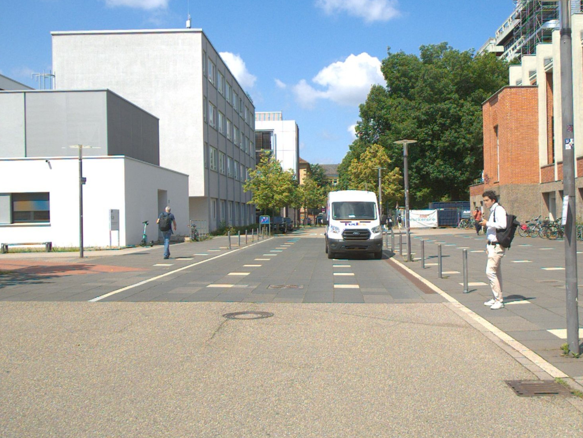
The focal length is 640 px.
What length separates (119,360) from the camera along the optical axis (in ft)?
22.3

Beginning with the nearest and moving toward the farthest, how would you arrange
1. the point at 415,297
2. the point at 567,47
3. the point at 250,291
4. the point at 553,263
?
the point at 567,47 → the point at 415,297 → the point at 250,291 → the point at 553,263

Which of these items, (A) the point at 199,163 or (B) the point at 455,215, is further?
(B) the point at 455,215

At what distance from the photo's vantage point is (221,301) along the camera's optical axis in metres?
11.5

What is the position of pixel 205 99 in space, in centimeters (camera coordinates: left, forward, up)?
(720, 5368, 950)

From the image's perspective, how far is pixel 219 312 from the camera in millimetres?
10137

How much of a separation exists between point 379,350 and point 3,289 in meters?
9.39

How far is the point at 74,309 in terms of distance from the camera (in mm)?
10519

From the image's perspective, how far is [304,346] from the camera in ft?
24.6

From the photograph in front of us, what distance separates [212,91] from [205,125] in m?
5.09

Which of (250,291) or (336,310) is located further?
(250,291)

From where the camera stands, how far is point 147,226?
3670 cm

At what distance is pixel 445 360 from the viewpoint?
6674 millimetres

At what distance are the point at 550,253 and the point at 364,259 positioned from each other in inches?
251

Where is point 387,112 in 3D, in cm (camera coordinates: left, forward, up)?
(-1119, 7338, 1173)

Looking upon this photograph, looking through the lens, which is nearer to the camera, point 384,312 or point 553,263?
point 384,312

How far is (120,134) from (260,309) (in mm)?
28905

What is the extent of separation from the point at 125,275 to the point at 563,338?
1167 centimetres

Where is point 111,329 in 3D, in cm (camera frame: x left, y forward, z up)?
(242, 875, -142)

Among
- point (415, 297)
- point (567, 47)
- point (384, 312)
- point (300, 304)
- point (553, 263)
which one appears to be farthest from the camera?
point (553, 263)

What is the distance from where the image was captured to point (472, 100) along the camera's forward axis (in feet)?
229

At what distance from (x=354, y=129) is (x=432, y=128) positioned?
12.5 meters

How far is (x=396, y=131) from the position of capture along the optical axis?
68897mm
